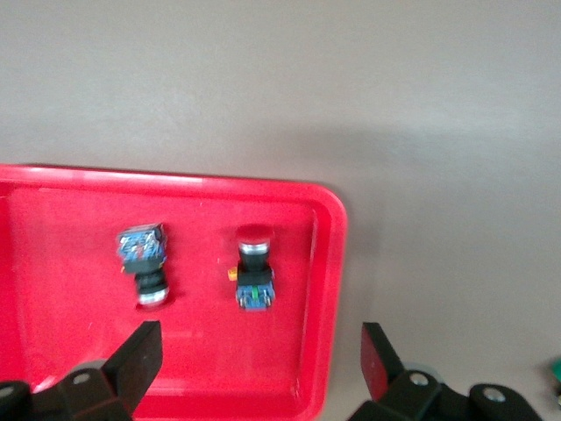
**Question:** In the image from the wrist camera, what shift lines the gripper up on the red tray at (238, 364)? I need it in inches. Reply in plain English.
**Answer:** Aligning the claw with the red tray in the gripper's own frame takes 1.5 inches left and 4.7 inches down.

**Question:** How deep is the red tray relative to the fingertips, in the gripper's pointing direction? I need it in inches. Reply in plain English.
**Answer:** The forward distance from the fingertips along the gripper's pointing direction to the red tray is 7.6 inches.

